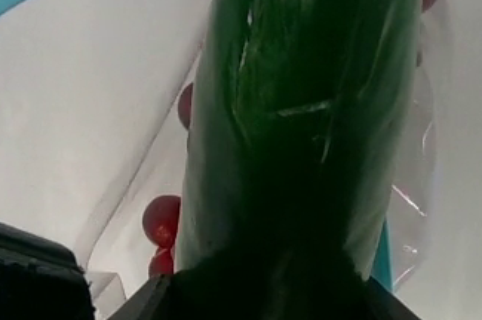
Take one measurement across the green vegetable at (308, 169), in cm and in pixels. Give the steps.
Physical span: about 3.8 cm
Edge pixels: (190, 143), (390, 187)
Apparent span = sqrt((390 - 190)^2 + (187 - 143)^2) = 205 px
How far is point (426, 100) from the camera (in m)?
0.23
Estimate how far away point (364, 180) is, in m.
0.10
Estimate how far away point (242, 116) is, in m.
0.09
